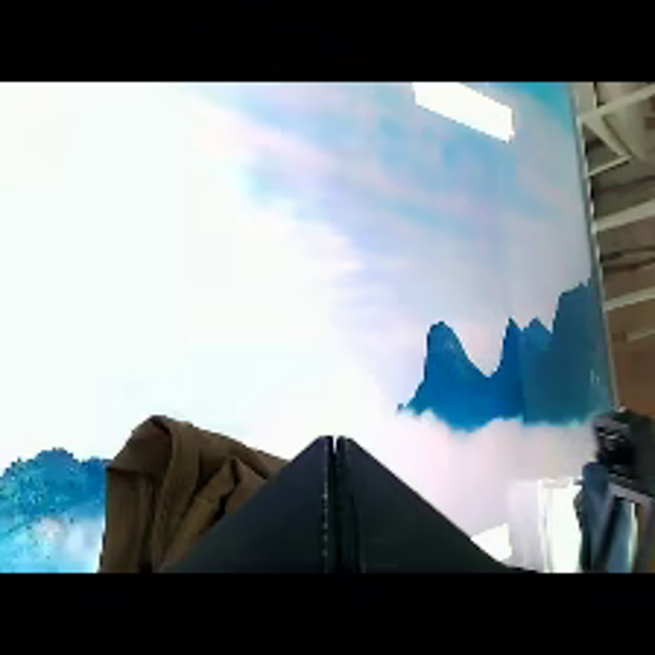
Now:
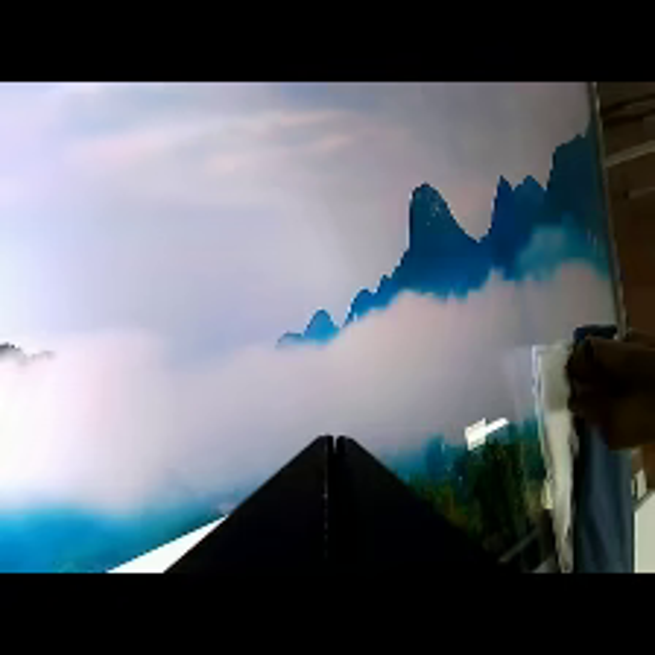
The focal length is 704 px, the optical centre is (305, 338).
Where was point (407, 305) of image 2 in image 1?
[419, 431]
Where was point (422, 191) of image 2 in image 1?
[438, 328]
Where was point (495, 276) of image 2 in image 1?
[502, 411]
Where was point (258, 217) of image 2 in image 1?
[288, 344]
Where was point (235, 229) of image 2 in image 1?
[266, 353]
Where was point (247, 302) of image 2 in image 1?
[272, 422]
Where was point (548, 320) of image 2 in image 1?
[551, 457]
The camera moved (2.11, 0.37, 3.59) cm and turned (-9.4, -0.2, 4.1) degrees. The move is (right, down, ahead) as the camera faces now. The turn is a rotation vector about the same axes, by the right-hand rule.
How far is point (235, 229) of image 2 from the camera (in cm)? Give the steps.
Match in image 1: (266, 353)
Lens distortion: small
Corrected for the turn = (266, 353) rotated by (9.4, 0.2, -4.1) degrees = (265, 240)
Disparity in x = 265 - 235 = 30 px
Pixels from centre = 265 - 305 = -40 px
Depth = (focal length · move right - pixels from centre · move ahead) / disparity = (704 · 2.11 - (-40) · 3.59) / 30 = (1485.44 - (-143.6)) / 30 = 1629.04 / 30 = 54.3 cm
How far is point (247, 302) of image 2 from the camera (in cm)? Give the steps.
Match in image 1: (272, 422)
Lens distortion: small
Corrected for the turn = (272, 422) rotated by (9.4, 0.2, -4.1) degrees = (277, 308)
Disparity in x = 277 - 247 = 30 px
Pixels from centre = 277 - 305 = -28 px
Depth = (focal length · move right - pixels from centre · move ahead) / disparity = (704 · 2.11 - (-28) · 3.59) / 30 = (1485.44 - (-100.52)) / 30 = 1585.96 / 30 = 52.9 cm
